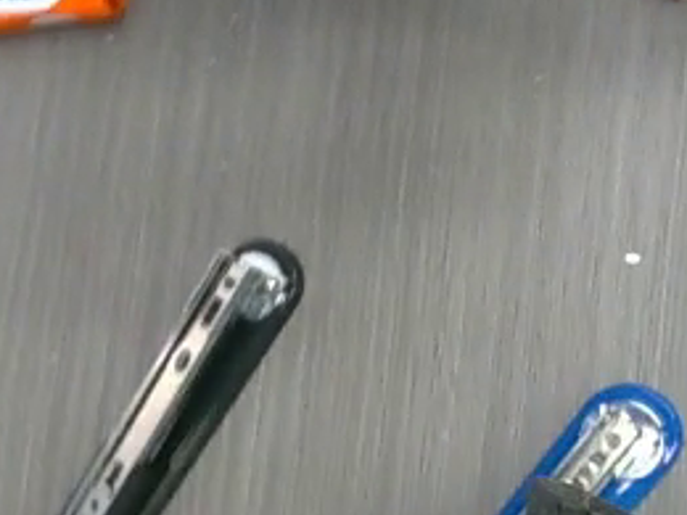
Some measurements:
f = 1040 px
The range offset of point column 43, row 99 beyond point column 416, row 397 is 9.2 centimetres.
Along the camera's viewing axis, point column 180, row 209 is 46.3 centimetres out.
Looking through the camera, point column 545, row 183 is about 41.5 centimetres away.
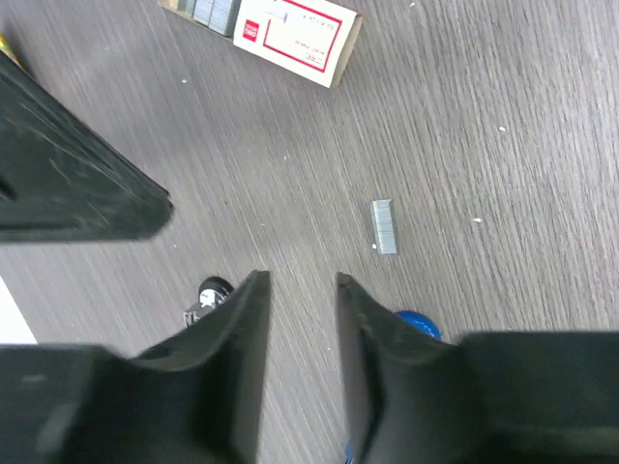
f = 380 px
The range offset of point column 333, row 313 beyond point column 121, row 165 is 17.7 centimetres.
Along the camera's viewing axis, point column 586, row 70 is 16.7 centimetres out.
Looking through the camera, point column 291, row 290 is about 28.4 centimetres away.
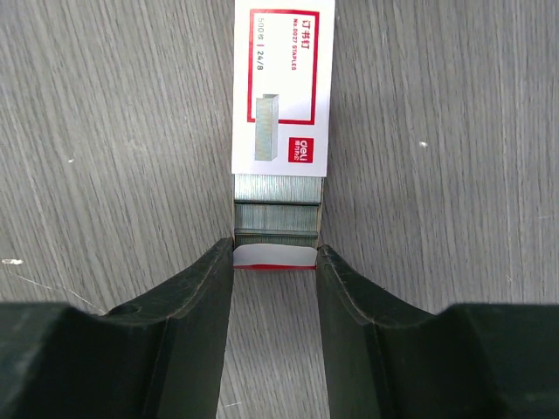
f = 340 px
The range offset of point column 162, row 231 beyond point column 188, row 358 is 8.4 centimetres.
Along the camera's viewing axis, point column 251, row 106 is 13.4 centimetres out.
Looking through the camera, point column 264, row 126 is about 13.5 centimetres away.
